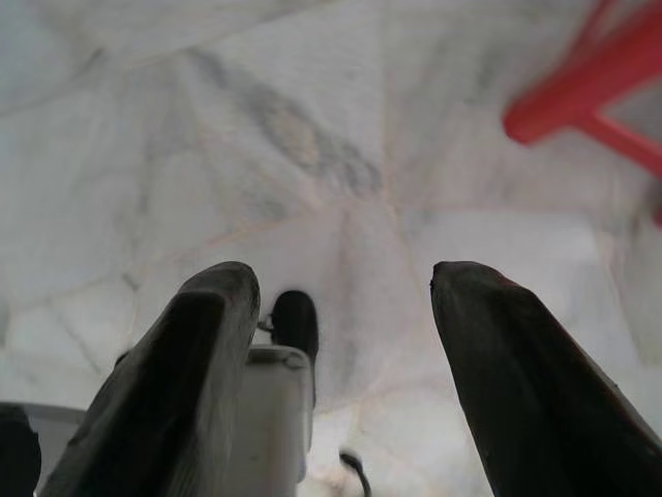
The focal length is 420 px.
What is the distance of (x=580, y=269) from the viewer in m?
0.657

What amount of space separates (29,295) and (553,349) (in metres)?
0.805

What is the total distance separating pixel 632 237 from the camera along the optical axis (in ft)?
2.163

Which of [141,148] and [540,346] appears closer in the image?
[540,346]

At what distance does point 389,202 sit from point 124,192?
429 millimetres

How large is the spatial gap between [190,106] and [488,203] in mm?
508

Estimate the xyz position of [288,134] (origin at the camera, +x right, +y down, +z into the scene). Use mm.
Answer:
(-69, -180, 675)

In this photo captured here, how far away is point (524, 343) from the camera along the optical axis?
6.3 centimetres

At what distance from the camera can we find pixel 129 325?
668 millimetres

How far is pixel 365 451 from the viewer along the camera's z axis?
65.1 cm

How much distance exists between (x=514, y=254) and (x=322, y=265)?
30.5 cm

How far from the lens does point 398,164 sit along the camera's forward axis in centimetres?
66.9

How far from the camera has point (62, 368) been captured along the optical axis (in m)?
0.667

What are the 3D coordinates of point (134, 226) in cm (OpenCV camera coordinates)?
(-31.7, -3.2, 67.3)

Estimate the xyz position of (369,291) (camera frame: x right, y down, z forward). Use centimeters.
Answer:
(6.1, 7.2, 66.1)

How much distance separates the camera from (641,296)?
2.148ft

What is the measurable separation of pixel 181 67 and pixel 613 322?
2.661ft

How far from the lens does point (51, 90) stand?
29.19 inches

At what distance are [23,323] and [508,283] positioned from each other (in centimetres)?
80.3

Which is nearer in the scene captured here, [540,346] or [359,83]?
[540,346]

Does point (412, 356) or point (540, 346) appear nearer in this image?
point (540, 346)
